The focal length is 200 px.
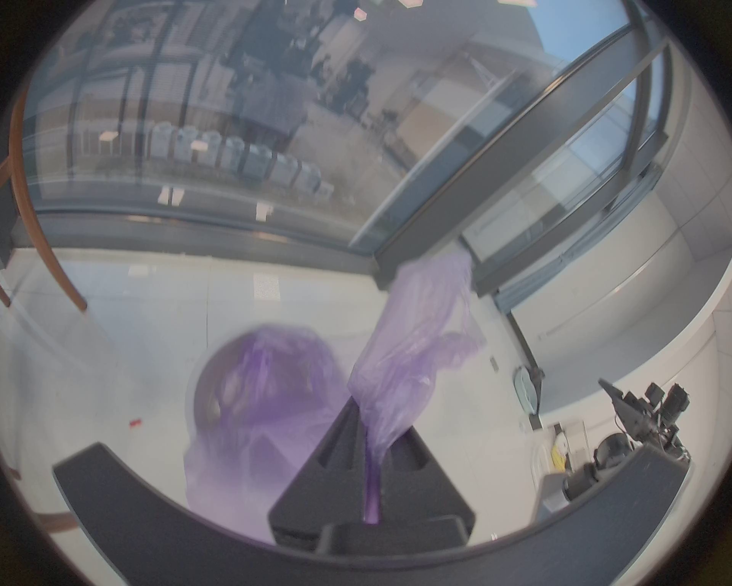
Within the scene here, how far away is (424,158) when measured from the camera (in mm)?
529

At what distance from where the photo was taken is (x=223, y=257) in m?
0.482

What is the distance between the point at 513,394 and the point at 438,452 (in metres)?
1.252

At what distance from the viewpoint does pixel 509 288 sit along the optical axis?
2191 millimetres

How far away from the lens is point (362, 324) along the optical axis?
709 millimetres

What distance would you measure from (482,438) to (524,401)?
993 millimetres

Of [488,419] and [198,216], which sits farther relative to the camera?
[488,419]

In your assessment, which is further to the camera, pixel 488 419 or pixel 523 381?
pixel 523 381

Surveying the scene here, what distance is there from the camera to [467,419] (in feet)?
2.553

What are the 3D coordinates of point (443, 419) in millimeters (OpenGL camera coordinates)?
(314, -507, -683)

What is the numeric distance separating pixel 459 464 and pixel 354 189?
3.589 ft

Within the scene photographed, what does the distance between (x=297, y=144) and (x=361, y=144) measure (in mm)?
163

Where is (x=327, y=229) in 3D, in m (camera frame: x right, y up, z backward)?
(-0.134, 0.227, -0.680)

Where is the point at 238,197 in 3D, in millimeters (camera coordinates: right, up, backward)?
(-360, 273, -475)

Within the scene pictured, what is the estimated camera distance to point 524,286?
2047 mm

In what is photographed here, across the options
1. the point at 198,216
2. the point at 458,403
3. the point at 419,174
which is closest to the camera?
the point at 198,216

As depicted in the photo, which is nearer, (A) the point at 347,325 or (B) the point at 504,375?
(A) the point at 347,325

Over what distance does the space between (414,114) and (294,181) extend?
1.216ft

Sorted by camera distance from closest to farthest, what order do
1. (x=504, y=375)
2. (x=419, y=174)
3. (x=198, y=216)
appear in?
(x=198, y=216) → (x=419, y=174) → (x=504, y=375)

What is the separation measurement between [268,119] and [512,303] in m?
2.855

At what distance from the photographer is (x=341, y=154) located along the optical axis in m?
0.458

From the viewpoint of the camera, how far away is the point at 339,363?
0.563 m

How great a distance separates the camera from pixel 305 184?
1.672ft
